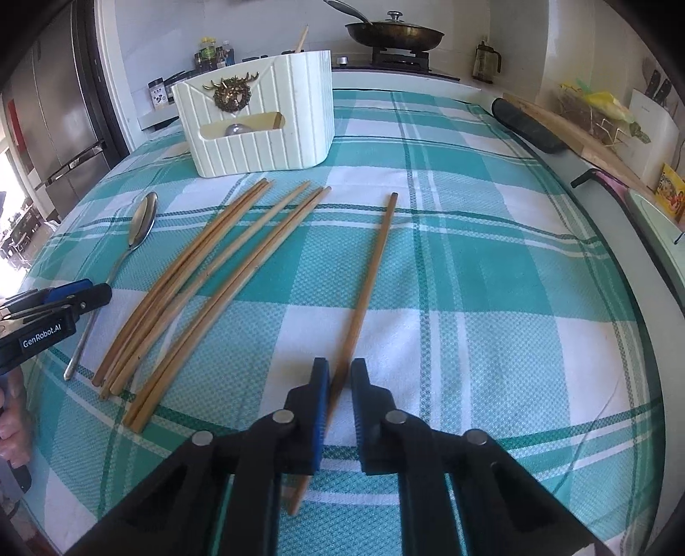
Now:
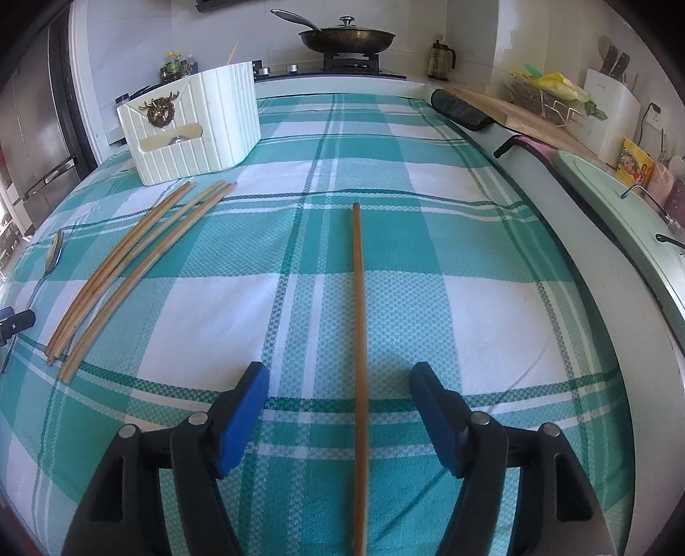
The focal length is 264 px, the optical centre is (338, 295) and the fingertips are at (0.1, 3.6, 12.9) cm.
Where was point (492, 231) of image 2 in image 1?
[579, 268]
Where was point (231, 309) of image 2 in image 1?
[373, 352]
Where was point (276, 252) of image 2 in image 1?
[409, 283]
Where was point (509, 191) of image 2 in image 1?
[585, 224]
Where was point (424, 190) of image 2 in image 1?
[521, 219]
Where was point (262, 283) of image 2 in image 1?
[403, 321]
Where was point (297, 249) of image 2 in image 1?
[429, 281]
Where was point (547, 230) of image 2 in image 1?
[617, 268]
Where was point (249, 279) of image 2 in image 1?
[387, 315]
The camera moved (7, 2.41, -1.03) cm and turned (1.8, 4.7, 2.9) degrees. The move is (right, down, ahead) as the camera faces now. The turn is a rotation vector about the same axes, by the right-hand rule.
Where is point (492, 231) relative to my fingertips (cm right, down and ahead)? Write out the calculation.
Same point in image 1: (579, 268)
Lens distortion: too large to triangulate
Depth ≈ 18.3 cm
Right of the camera ≈ 12.5 cm
Down from the camera ≈ -5.3 cm
From the fingertips = (right, down, depth) − fingertips = (12.5, -5.3, 18.3) − (0.1, 3.6, 12.9) = (12.4, -8.9, 5.4) cm
Is that point where the fingertips would close? no
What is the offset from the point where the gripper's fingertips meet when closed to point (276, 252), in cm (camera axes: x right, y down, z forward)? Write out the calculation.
Same point in image 1: (409, 283)
Lens distortion: small
With the camera's turn undone = (409, 283) rotated by (-1.8, -4.7, -2.9) degrees = (386, 288)
Shift in x = 386 − 276 = 110 px
Pixels from centre = 386 − 338 = 48 px
Depth = (focal length × move right − pixels from centre × move ahead) ÷ shift = (264 × 7 − 48 × (-1.03)) ÷ 110 = (1848 − (-49.44)) ÷ 110 = 1897.44 ÷ 110 = 17.2 cm
Right of the camera ≈ -4.2 cm
Down from the camera ≈ -2.9 cm
From the fingertips = (right, down, depth) − fingertips = (-4.2, -2.9, 17.2) − (0.1, 3.6, 12.9) = (-4.3, -6.5, 4.3) cm
Is that point where the fingertips would close? no
